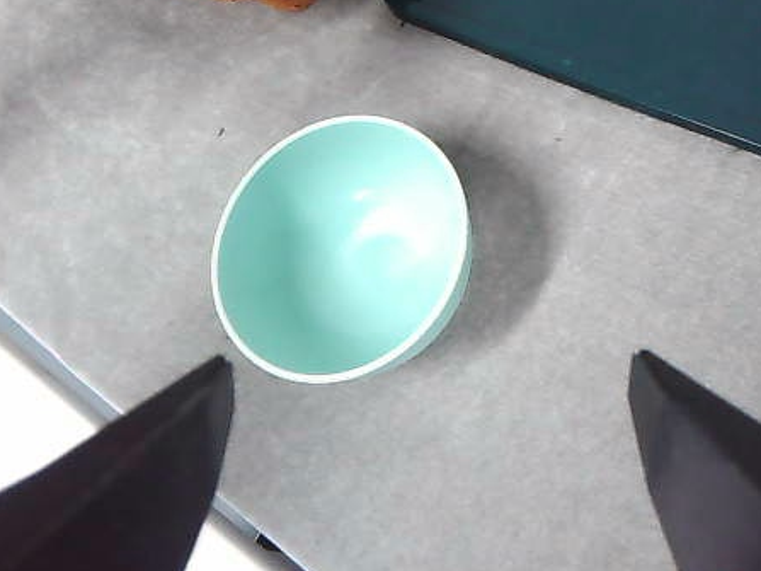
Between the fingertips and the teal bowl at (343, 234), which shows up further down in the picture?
the fingertips

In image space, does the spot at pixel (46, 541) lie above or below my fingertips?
below

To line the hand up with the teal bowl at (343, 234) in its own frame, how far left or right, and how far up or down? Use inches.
1.7 to the left; 3.3 down

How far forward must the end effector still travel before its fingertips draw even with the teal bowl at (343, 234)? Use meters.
0.243

